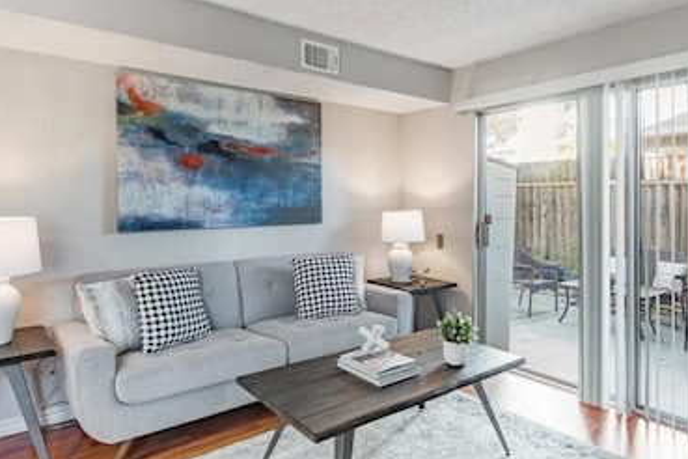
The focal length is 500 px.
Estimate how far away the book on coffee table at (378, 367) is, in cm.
231.8
